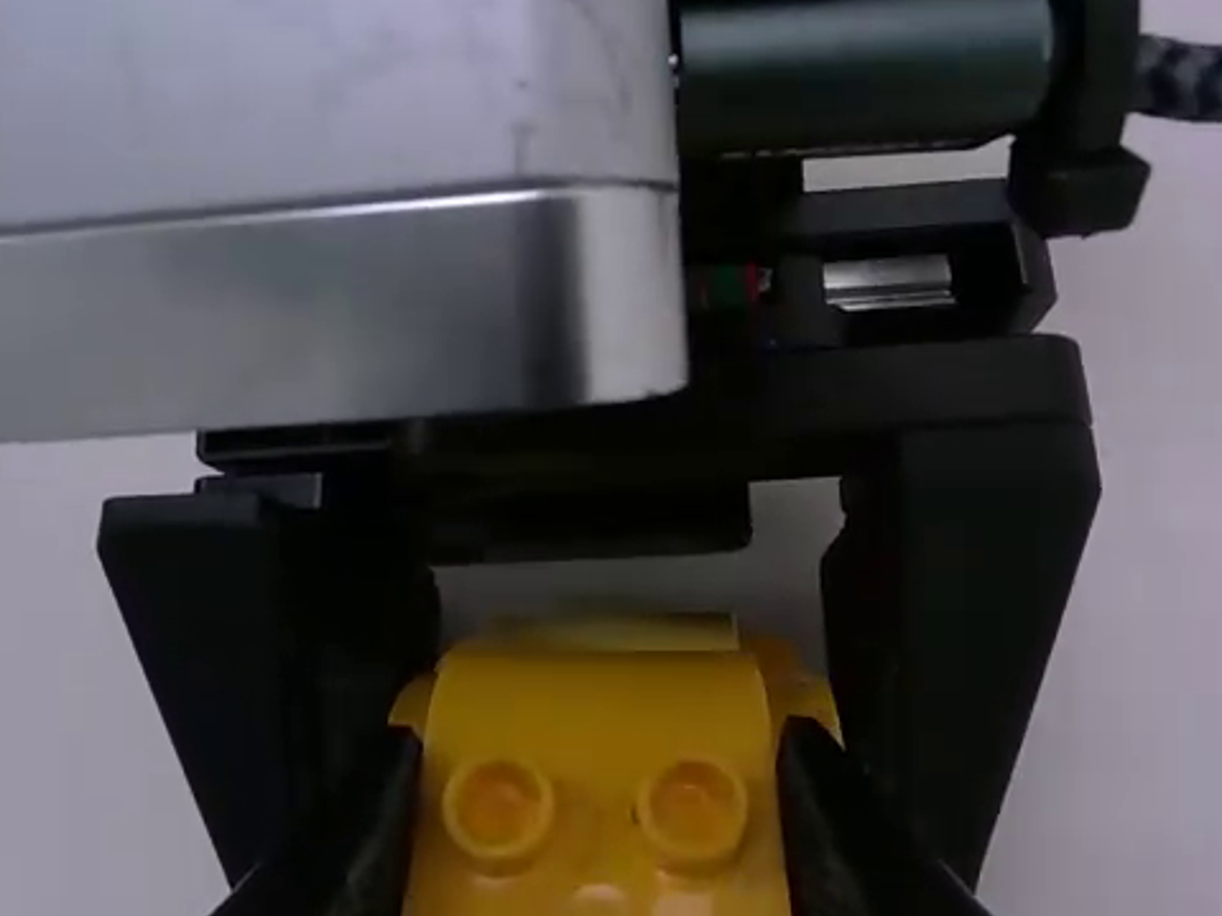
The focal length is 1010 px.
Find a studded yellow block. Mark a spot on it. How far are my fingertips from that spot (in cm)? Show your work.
Where the fingertips would meet: pixel (602, 784), depth ~ 9.5 cm
Studded yellow block: pixel (600, 853), depth ~ 8.4 cm
Ahead = object depth - fingertip depth = 8.4 - 9.5 = -1.1 cm
Right of the fingertips ~ 0.0 cm
Down from the fingertips ~ 0.2 cm
Straight-line distance = sqrt(ahead**2 + right**2 + down**2) = sqrt((-1.1)**2 + 0.0**2 + 0.2**2) = 1.1 cm
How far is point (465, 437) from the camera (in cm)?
10.0
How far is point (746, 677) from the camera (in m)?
0.093
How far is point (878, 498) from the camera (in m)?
0.098
